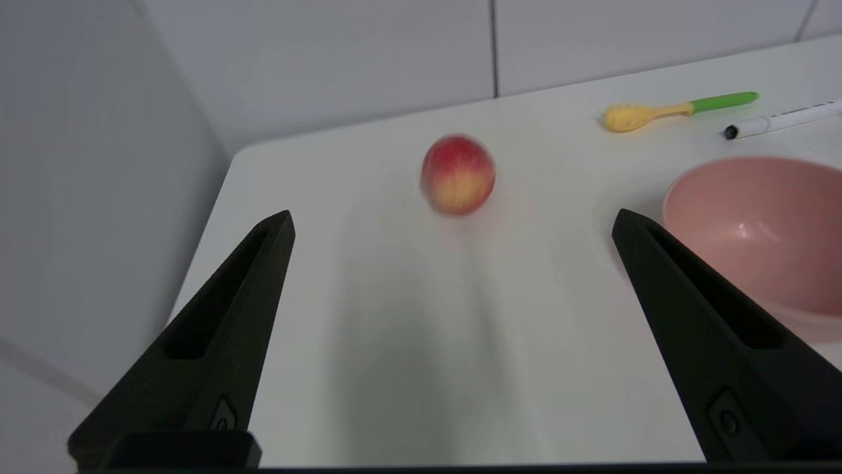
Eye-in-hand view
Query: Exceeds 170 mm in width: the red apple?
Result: no
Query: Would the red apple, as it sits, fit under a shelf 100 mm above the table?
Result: yes
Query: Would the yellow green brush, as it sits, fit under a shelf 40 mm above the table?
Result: yes
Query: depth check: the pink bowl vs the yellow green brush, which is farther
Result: The yellow green brush, it's more distant.
